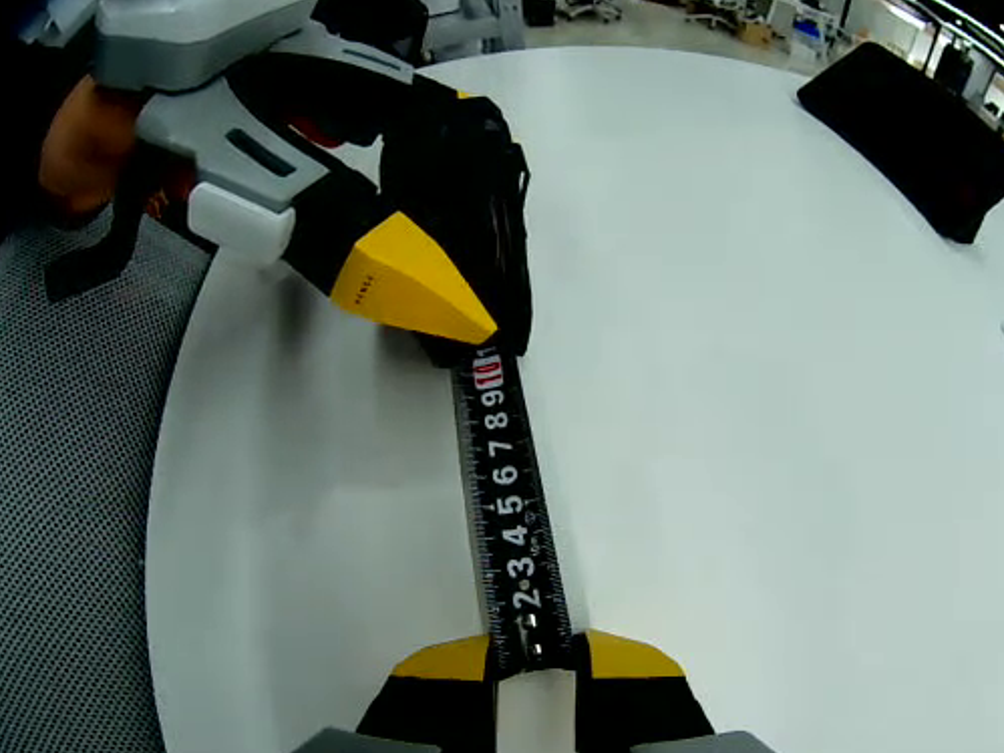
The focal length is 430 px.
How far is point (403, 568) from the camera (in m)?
0.140
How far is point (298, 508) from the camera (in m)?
0.151
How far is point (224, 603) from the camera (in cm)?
13.3
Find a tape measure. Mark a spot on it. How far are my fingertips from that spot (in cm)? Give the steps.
Where the fingertips would meet: pixel (550, 615), depth ≈ 12.5 cm
Tape measure: pixel (514, 544), depth ≈ 11.8 cm
Ahead = object depth − fingertip depth = 11.8 − 12.5 = -0.7 cm
Right of the fingertips ≈ -1.1 cm
Down from the fingertips ≈ -2.6 cm
Straight-line distance = √(ahead² + right² + down²) = √((-0.7)² + (-1.1)² + (-2.6)²) = 2.9 cm
